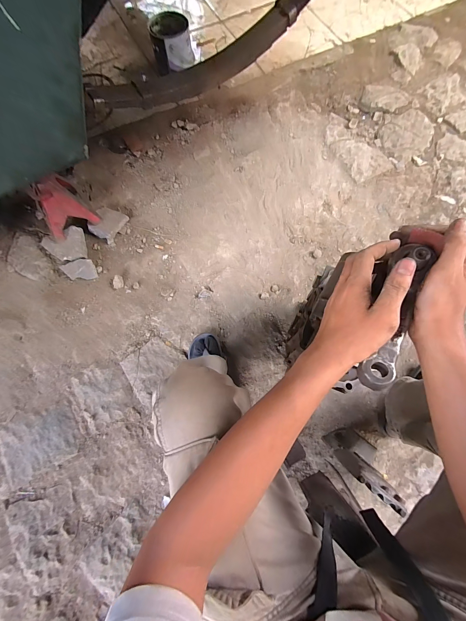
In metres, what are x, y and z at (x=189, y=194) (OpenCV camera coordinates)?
(-0.156, -0.418, 0.931)

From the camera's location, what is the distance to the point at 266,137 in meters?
0.98

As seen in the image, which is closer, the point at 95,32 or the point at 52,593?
the point at 52,593

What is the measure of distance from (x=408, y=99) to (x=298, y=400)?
139.9 cm

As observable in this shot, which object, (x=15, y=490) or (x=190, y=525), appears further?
(x=15, y=490)

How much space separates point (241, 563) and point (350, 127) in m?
1.30

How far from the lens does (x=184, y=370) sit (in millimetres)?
350

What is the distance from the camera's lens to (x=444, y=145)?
1.01 meters

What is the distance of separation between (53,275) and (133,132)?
60.8 centimetres

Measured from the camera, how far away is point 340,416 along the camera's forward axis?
748 mm

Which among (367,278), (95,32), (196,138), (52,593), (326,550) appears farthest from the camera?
(95,32)

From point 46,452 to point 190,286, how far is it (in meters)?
0.61

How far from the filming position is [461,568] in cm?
30.4

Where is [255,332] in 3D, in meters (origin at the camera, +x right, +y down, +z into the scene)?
(0.070, 0.068, 0.809)

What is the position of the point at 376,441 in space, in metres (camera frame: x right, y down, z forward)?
(0.405, 0.371, 0.730)

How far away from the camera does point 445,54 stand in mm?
1101

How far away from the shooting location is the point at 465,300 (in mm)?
250

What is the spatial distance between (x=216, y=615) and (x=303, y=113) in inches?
53.34

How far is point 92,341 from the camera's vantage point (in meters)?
0.80

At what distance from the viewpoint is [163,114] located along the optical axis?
1.00 m

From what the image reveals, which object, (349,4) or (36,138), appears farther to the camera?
(349,4)

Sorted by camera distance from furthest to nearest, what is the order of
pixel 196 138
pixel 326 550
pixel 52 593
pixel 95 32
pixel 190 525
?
1. pixel 95 32
2. pixel 196 138
3. pixel 52 593
4. pixel 326 550
5. pixel 190 525

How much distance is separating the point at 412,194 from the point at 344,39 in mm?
799
